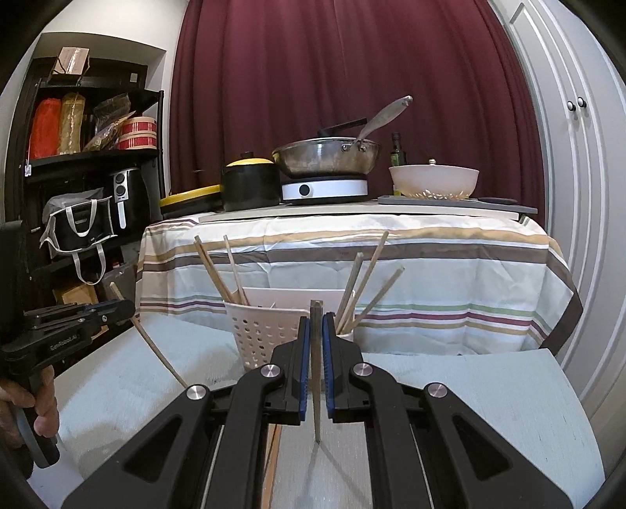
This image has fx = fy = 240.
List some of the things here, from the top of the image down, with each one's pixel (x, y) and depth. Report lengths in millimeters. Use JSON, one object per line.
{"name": "red round box", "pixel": [139, 124], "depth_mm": 769}
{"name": "red round box", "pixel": [144, 140], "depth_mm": 815}
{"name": "stainless steel wok", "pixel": [331, 155], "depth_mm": 548}
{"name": "dark glass bottle", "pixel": [398, 156], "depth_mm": 753}
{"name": "white bowl", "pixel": [420, 181], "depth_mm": 471}
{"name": "black pot", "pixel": [249, 182], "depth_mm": 715}
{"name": "white induction cooker", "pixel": [341, 189], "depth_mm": 598}
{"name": "black air fryer", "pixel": [129, 205], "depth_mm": 817}
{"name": "striped tablecloth", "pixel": [467, 285], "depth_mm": 410}
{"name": "white plastic basket", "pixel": [272, 319], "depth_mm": 315}

